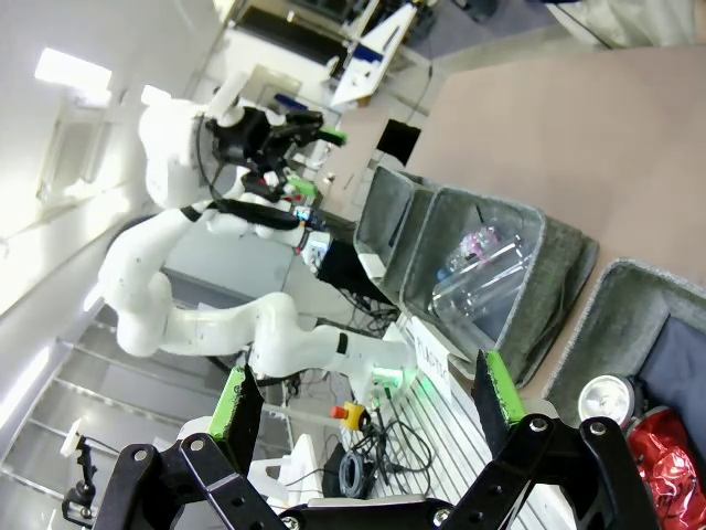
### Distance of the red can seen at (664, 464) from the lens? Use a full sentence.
The camera sees the red can seen at (664, 464) at a depth of 24.4 cm.

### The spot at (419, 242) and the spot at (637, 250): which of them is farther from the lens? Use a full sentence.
Checking the spot at (419, 242) against the spot at (637, 250), the farther from the camera turns out to be the spot at (419, 242).

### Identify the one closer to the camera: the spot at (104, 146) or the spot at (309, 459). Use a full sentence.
The spot at (104, 146) and the spot at (309, 459) differ in depth, and the closer of them is the spot at (309, 459).

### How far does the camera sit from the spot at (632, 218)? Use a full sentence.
As far as I can tell, the spot at (632, 218) is 40.3 cm from the camera.

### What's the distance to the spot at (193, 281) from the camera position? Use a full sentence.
Measured from the camera, the spot at (193, 281) is 424.4 cm away.

